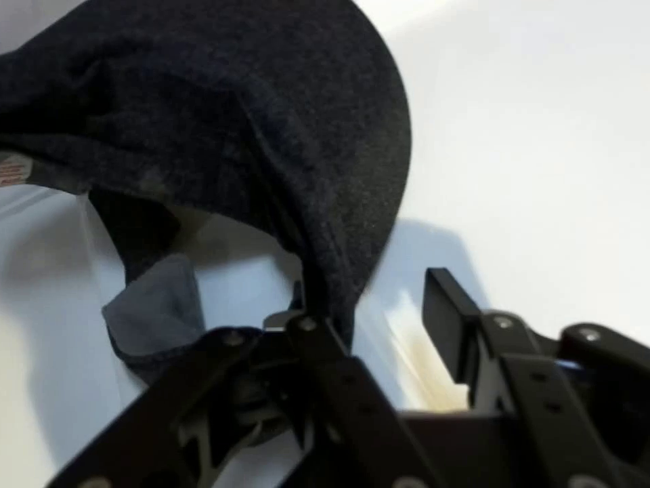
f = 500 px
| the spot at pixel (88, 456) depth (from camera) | 8 cm |
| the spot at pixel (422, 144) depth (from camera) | 27 cm |
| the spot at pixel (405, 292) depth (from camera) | 23 cm |
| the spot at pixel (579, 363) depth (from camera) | 12 cm |
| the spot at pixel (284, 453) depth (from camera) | 21 cm |
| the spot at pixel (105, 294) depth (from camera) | 25 cm |
